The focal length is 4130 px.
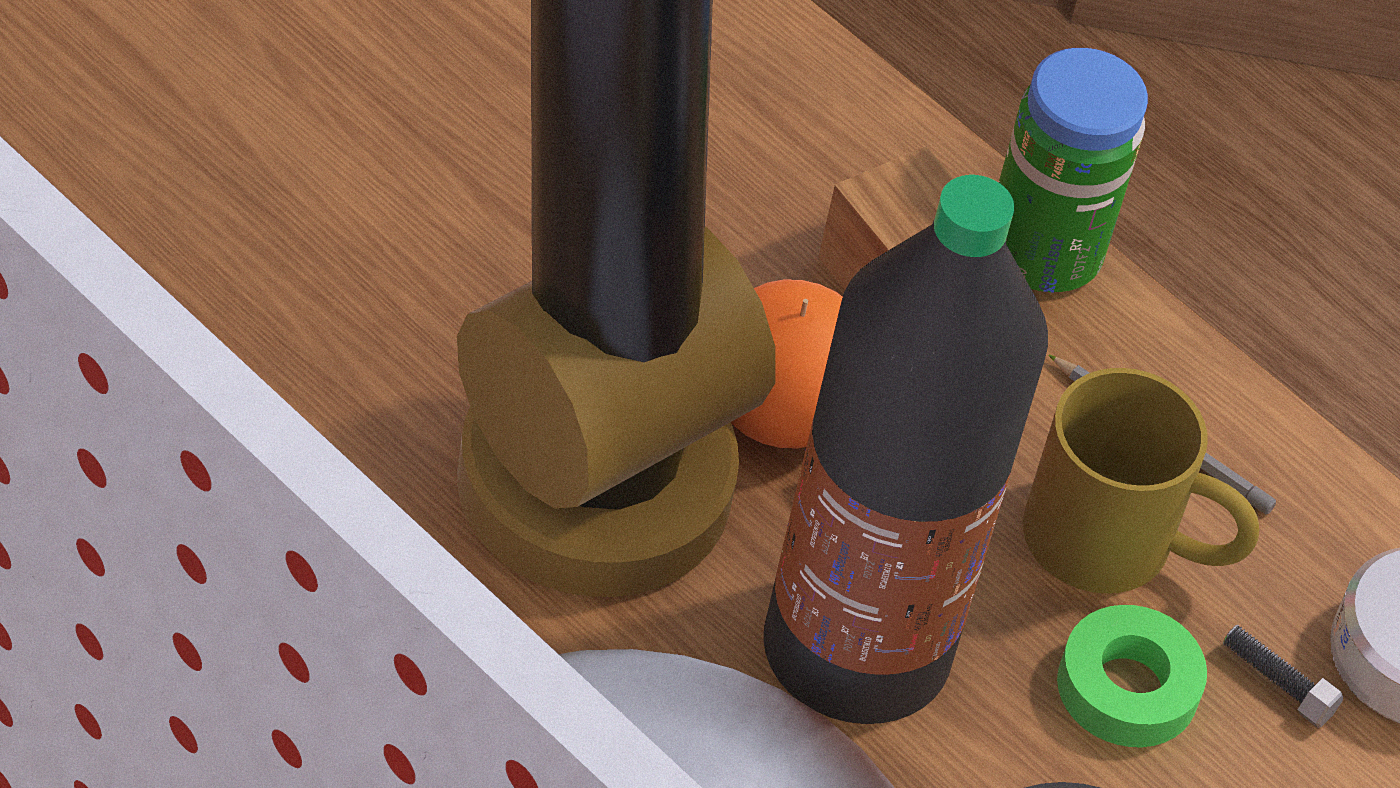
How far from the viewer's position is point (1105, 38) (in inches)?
124.98

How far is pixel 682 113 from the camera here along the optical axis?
1715 millimetres

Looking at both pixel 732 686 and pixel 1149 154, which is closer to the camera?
pixel 732 686

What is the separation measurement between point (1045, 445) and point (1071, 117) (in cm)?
16.0

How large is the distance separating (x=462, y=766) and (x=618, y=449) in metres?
0.619

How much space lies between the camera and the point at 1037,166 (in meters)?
1.971

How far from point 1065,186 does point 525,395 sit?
0.310m

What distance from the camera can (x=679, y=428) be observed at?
1829 millimetres

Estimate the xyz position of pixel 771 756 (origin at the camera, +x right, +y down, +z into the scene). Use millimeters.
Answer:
(32, 161, 1835)

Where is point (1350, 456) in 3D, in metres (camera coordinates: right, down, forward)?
(0.315, 0.030, 1.999)

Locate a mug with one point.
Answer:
(1117, 518)

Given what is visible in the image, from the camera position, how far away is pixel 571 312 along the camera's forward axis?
5.869ft

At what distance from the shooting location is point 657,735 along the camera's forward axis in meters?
1.838

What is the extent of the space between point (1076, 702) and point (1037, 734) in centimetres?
2.3

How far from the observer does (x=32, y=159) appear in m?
2.011

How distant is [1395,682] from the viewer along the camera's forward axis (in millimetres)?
1880

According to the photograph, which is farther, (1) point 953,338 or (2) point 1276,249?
(2) point 1276,249

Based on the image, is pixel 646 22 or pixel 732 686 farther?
pixel 732 686
